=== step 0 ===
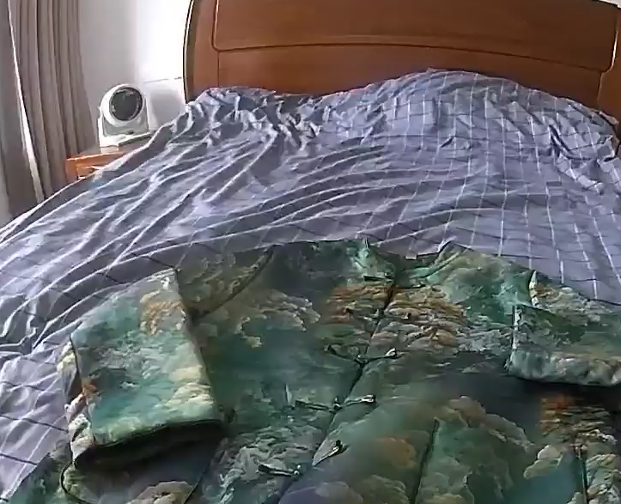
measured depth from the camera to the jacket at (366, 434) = 0.388 metres
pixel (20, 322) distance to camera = 0.670 metres
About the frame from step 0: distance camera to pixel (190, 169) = 1.318 metres
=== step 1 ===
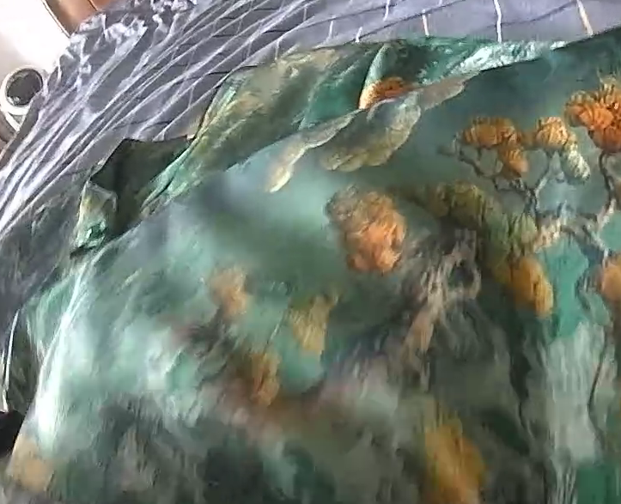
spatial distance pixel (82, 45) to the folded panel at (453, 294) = 1.449 metres
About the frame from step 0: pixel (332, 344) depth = 0.554 metres
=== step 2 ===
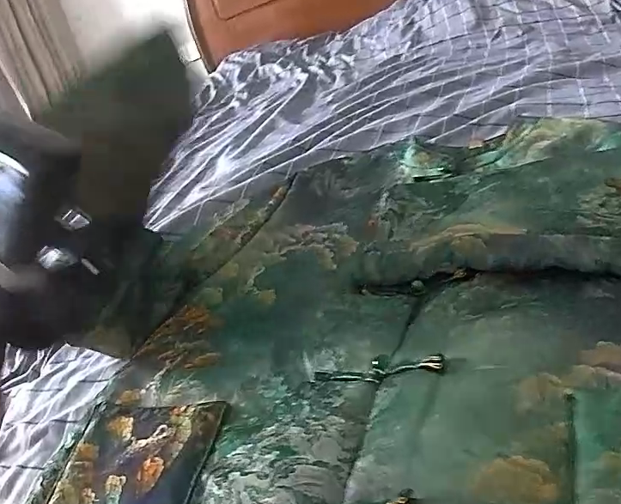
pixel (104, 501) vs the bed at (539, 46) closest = Pixel (104, 501)
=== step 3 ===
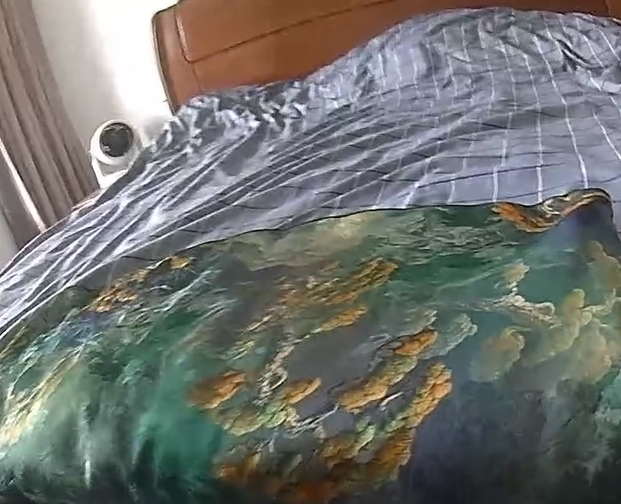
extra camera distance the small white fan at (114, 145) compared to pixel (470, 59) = 0.793 metres
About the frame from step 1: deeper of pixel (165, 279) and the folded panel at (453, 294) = Pixel (165, 279)
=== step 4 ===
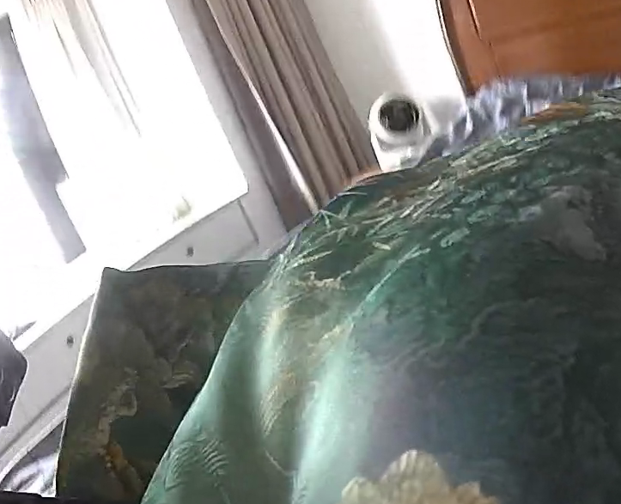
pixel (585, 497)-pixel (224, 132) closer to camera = Pixel (585, 497)
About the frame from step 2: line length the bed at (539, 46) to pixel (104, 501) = 1.136 metres
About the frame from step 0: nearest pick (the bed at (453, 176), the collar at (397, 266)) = The collar
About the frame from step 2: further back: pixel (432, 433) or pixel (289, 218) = Pixel (289, 218)
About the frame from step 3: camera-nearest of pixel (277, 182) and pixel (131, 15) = Pixel (277, 182)
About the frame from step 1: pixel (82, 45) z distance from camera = 1.261 metres
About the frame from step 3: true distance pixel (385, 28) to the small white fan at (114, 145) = 1.108 metres
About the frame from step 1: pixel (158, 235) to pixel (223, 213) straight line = 0.037 metres
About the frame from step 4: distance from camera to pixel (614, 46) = 1.204 metres
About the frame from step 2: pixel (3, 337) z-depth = 0.218 metres
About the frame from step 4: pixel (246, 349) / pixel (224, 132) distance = 1.994 metres
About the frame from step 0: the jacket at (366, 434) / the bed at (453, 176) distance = 0.914 metres
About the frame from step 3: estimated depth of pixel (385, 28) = 1.604 metres
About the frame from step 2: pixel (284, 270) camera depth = 0.433 metres
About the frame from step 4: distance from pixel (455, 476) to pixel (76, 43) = 2.655 metres
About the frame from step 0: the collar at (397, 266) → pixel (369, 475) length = 0.399 metres
